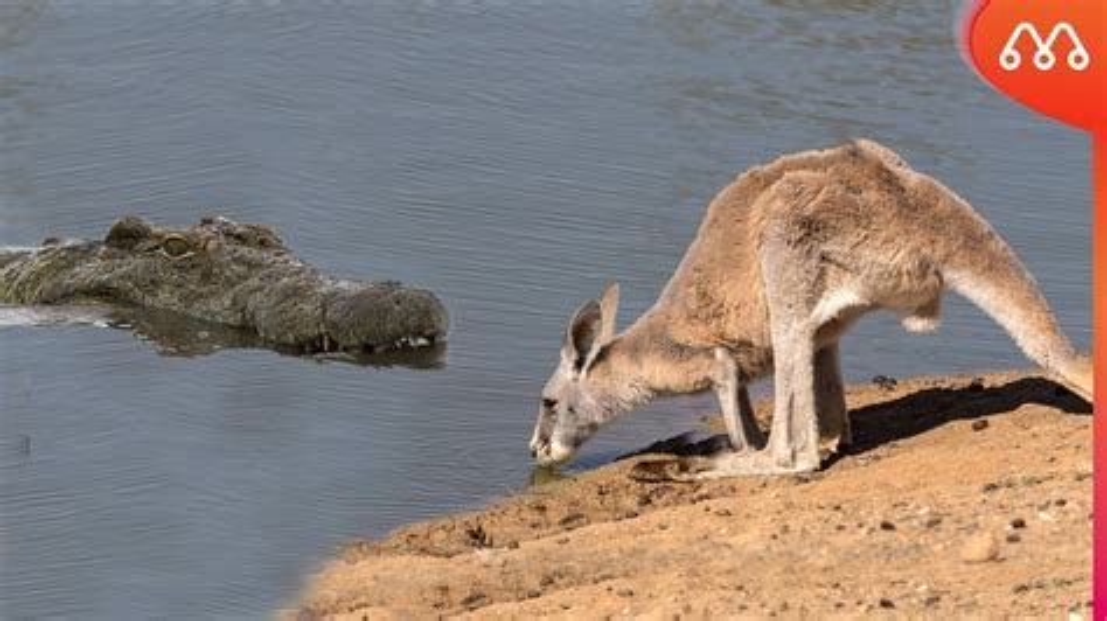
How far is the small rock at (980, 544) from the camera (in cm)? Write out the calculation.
Edge pixels: (961, 549), (1000, 549)
Real size ~ 10.4 cm
Size in the image = 1000 - 961 = 39 px
Focal length ~ 5380 px
Depth = focal length * real size / size in the image = 5380 * 10.4 / 39 = 1434.7 cm
